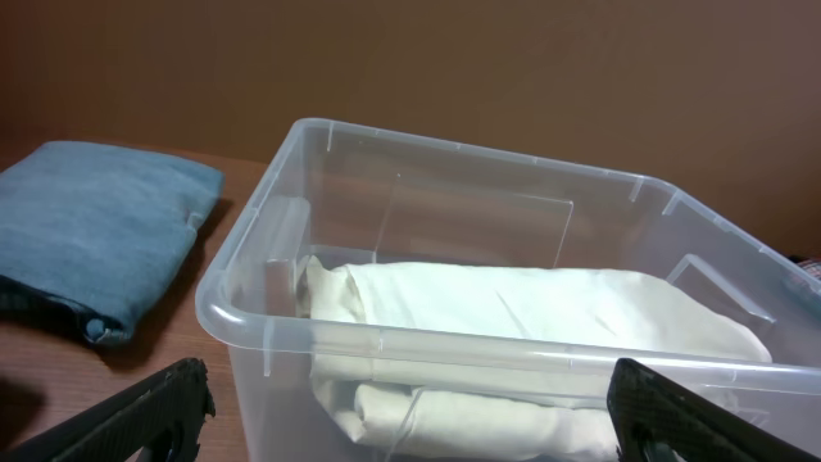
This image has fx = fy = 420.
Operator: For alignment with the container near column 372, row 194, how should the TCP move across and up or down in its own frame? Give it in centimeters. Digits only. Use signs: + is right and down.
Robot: (-4.0, 7.7)
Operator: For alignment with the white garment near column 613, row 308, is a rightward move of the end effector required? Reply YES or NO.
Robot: YES.
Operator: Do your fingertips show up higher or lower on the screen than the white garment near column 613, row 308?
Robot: Lower.
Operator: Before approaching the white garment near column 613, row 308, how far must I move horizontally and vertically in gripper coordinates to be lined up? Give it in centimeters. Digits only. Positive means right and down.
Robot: (16.9, 14.0)
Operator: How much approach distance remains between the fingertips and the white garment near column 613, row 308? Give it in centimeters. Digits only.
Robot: 21.5
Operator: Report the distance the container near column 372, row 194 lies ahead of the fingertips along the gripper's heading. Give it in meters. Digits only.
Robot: 0.317
